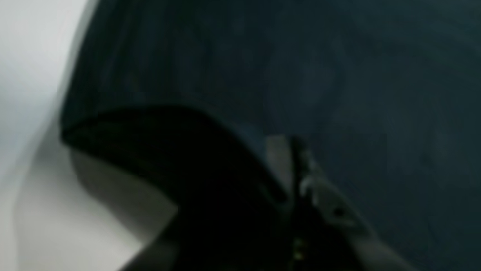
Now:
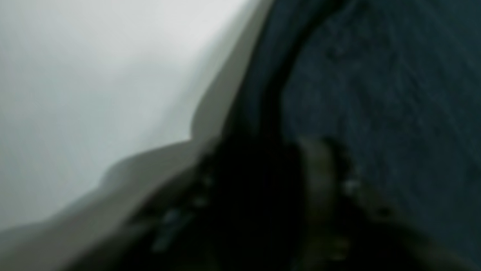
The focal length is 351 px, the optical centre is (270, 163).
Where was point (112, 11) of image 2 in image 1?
[4, 27]
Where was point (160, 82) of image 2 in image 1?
[47, 59]
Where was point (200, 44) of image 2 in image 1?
[67, 30]
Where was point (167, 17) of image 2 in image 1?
[40, 20]
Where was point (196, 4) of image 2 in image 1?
[57, 7]
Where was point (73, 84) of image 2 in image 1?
out of view
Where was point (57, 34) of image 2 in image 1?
out of view
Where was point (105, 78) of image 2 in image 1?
[12, 65]
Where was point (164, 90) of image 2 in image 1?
[51, 63]
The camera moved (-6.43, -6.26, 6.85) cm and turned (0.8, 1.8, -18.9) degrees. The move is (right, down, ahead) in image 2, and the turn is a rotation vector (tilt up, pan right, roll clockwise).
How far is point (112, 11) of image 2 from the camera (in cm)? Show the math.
Match in image 1: (4, 27)
Lens distortion: small
Without the rotation = (4, 27) rotated by (-0.8, -1.8, 18.9) degrees = (48, -52)
Disparity in x = 48 - 112 = -64 px
Pixels from centre = 48 - 270 = -222 px
Depth = (focal length × move right - pixels from centre × move ahead) / disparity = (351 × (-6.43) - (-222) × 6.85) / (-64) = (-2256.93 - (-1520.7)) / (-64) = -736.23 / (-64) = 11.5 cm
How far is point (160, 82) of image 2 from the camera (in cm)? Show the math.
Match in image 1: (47, 59)
Lens distortion: small
Without the rotation = (47, 59) rotated by (-0.8, -1.8, 18.9) degrees = (79, -7)
Disparity in y = -7 - 82 = -89 px
Pixels from centre = -7 - 163 = -170 px
Depth = (focal length × move down - pixels from centre × move ahead) / disparity = (351 × (-6.26) - (-170) × 6.85) / (-89) = (-2197.26 - (-1164.5)) / (-89) = -1032.76 / (-89) = 11.6 cm
